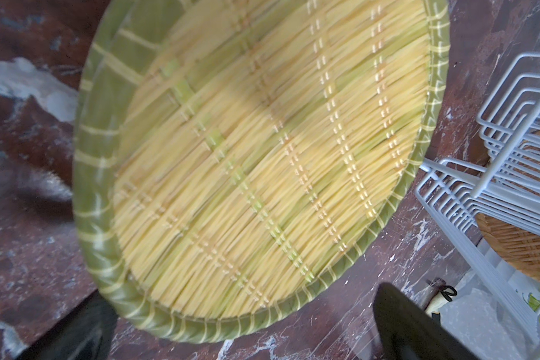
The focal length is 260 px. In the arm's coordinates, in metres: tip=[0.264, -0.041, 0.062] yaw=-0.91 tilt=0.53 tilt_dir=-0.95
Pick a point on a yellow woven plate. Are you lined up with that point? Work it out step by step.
Yellow woven plate: at (257, 117)
Going straight down, the gripper lands at: (214, 243)
Error right in the image ≈ 0.024 m
Error up in the image ≈ 0.050 m
Image right, in the arm's axes = (cos(yaw), sin(yaw)) = (cos(-0.91), sin(-0.91)) = (0.614, -0.790)
Image up, in the arm's axes = (-sin(yaw), cos(yaw)) = (0.790, 0.614)
Move = error right × image right + error up × image up = 0.024 × (0.614, -0.790) + 0.050 × (0.790, 0.614) = (0.054, 0.012) m
Target = tip + move = (0.264, -0.041) + (0.054, 0.012) = (0.318, -0.029) m
Length of the move = √(0.054² + 0.012²) = 0.055 m
Lined up (within 0.02 m)? 0.055 ≥ 0.02, so no
